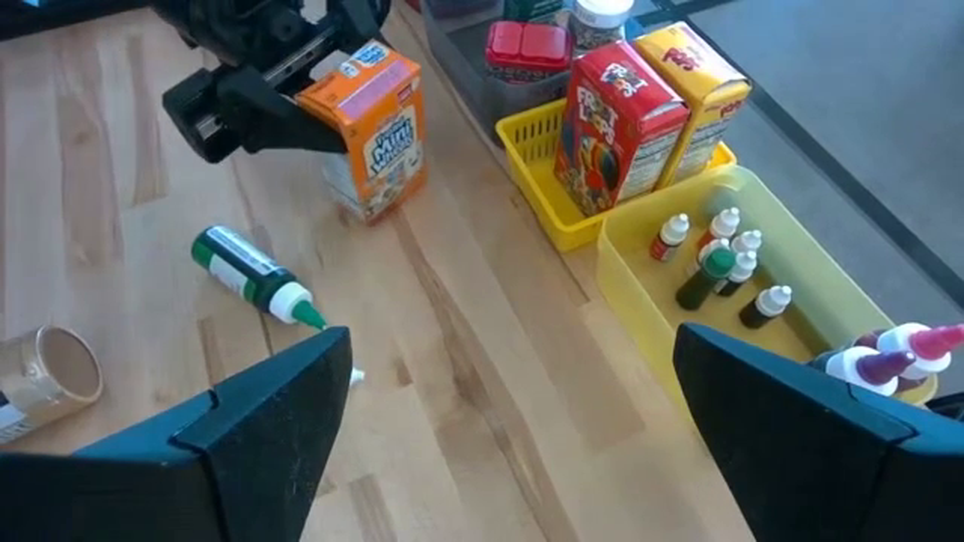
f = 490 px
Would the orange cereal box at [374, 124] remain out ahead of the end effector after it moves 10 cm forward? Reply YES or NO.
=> YES
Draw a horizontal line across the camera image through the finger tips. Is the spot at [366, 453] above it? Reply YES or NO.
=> NO
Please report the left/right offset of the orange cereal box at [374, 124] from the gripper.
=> 8 cm to the left
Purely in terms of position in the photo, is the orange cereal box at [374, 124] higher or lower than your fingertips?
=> higher
